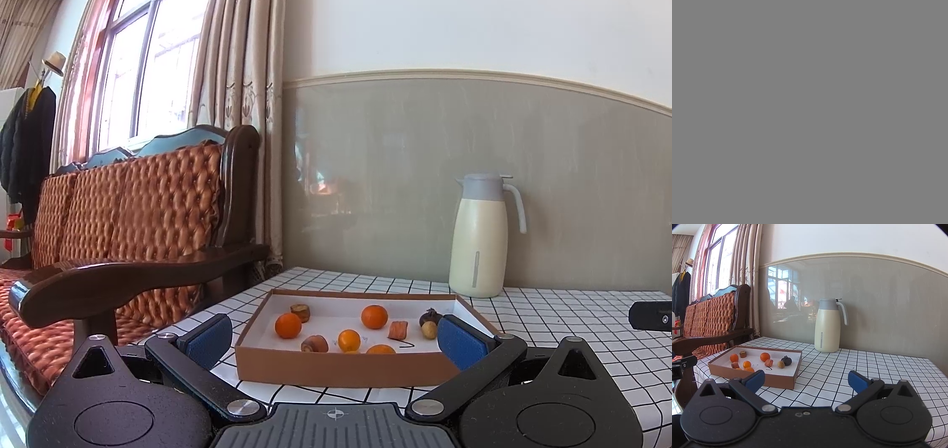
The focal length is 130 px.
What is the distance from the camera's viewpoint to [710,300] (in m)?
0.994

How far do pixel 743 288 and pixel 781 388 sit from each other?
806mm

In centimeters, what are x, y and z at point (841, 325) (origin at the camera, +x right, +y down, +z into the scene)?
(20.2, -9.2, 73.9)

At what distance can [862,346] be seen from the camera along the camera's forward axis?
0.715 meters

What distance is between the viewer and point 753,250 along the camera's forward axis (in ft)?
2.596

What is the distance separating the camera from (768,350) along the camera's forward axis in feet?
1.861

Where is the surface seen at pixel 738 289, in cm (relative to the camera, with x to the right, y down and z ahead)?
(-49.8, -38.1, 79.1)

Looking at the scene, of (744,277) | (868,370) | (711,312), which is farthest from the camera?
(711,312)

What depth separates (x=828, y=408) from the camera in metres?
0.058

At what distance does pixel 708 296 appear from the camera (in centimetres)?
108.4

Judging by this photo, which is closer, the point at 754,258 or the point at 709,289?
the point at 754,258

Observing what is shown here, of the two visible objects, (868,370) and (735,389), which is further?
(868,370)

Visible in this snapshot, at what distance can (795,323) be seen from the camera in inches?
33.87

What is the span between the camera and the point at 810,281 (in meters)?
0.753

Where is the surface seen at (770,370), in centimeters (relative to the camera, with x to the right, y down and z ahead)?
(-13.6, 10.9, 47.1)

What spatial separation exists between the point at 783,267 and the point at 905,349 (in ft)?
3.177

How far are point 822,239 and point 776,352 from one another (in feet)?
2.539

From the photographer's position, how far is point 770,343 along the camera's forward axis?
789 millimetres

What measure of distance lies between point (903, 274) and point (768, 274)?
0.923 metres

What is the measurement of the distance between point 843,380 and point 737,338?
750 mm

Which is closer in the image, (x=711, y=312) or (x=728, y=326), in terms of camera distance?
(x=728, y=326)

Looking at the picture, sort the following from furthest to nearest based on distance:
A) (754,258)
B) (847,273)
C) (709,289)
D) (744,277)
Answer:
(709,289) → (744,277) → (754,258) → (847,273)

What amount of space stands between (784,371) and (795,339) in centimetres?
43.5
